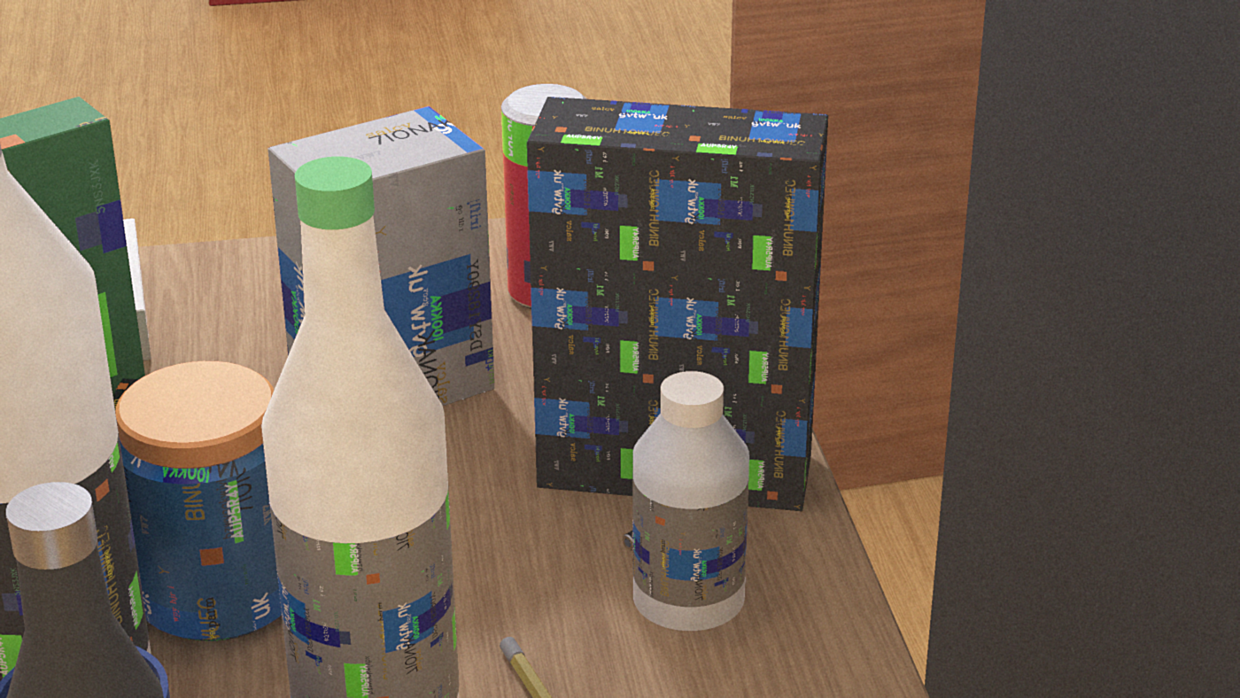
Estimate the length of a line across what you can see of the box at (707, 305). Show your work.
Actual span ~ 14.8 cm
Edges: (531, 296), (817, 311)
Span in the image = sqrt((817 - 531)**2 + (311 - 296)**2) = 286 px
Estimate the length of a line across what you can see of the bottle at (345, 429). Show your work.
Actual span ~ 7.5 cm
Edges: (262, 434), (444, 424)
Span in the image = sqrt((444 - 262)**2 + (434 - 424)**2) = 182 px
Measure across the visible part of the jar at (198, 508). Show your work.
Actual span ~ 13.7 cm
Edges: (193, 362), (203, 640)
Span in the image = sqrt((203 - 193)**2 + (640 - 362)**2) = 278 px
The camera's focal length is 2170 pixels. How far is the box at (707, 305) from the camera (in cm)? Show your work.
Distance = focal length * actual span / span in the image = 2170 * 14.8 / 286 = 112.3 cm
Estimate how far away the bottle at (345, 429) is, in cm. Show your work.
Distance = focal length * actual span / span in the image = 2170 * 7.5 / 182 = 89.4 cm
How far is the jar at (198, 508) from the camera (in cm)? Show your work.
Distance = focal length * actual span / span in the image = 2170 * 13.7 / 278 = 106.9 cm
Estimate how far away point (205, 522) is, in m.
1.034
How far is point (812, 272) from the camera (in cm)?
109.2
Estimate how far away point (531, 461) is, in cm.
121.1
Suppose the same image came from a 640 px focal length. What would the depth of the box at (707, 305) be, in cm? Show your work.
Distance = focal length * actual span / span in the image = 640 * 14.8 / 286 = 33.1 cm
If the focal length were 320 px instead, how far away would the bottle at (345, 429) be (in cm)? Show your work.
Distance = focal length * actual span / span in the image = 320 * 7.5 / 182 = 13.2 cm
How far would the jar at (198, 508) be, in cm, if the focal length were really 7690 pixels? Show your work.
Distance = focal length * actual span / span in the image = 7690 * 13.7 / 278 = 379.0 cm
